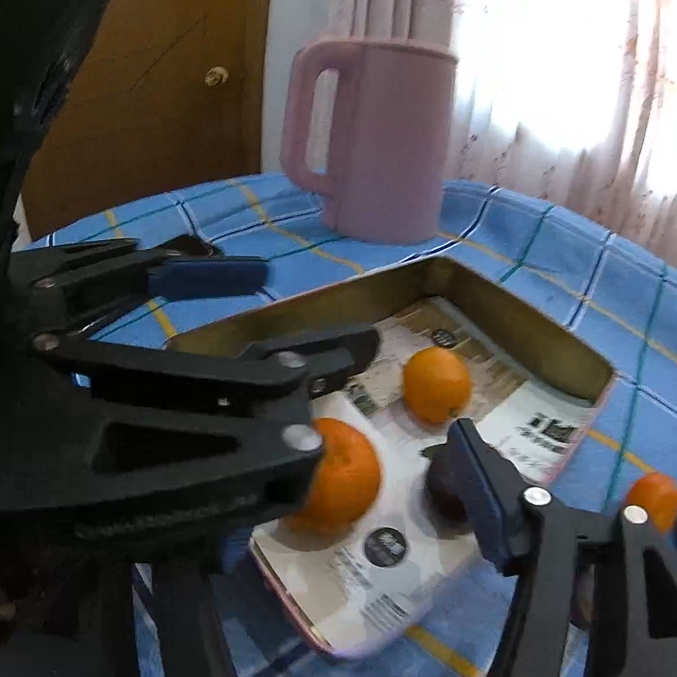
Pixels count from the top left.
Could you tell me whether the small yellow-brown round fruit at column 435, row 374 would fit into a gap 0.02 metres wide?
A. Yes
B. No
B
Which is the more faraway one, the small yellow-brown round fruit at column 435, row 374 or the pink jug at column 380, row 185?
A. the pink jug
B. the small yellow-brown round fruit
A
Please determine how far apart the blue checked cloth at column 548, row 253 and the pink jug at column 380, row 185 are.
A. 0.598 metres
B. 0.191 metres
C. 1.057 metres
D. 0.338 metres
B
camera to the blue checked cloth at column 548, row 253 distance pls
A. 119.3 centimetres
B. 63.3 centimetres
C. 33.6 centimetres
C
